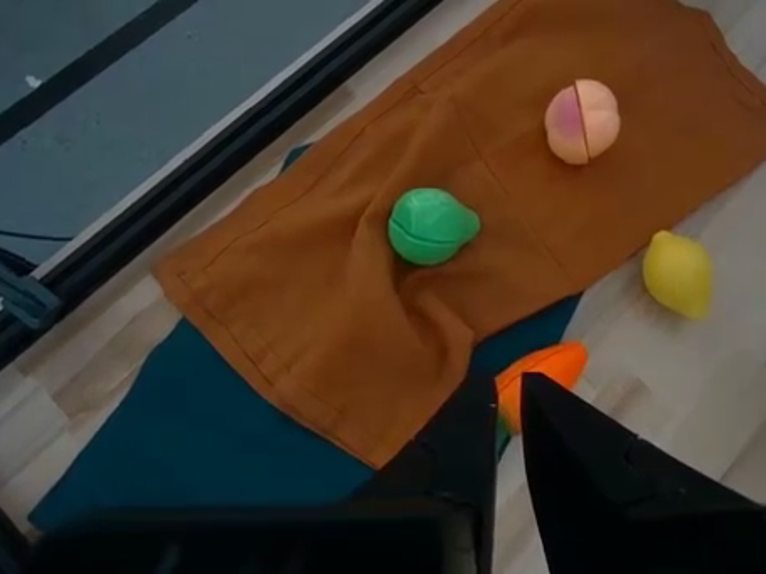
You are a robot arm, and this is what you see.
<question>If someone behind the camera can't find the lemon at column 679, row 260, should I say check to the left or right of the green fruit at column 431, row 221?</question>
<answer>Right</answer>
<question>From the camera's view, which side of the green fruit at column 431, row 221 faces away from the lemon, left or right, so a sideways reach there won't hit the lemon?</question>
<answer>Left</answer>
